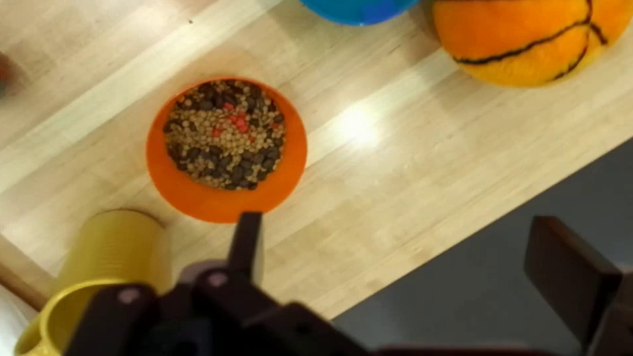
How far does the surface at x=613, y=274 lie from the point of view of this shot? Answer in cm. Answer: 12.5 cm, roughly.
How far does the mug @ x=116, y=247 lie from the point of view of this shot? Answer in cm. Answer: 36.6 cm, roughly.
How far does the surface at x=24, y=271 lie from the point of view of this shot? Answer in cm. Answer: 42.1 cm, roughly.
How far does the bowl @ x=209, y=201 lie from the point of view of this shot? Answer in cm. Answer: 39.8 cm, roughly.
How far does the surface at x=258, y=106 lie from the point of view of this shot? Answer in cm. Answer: 37.8 cm, roughly.
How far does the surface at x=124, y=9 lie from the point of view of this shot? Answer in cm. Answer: 34.4 cm, roughly.
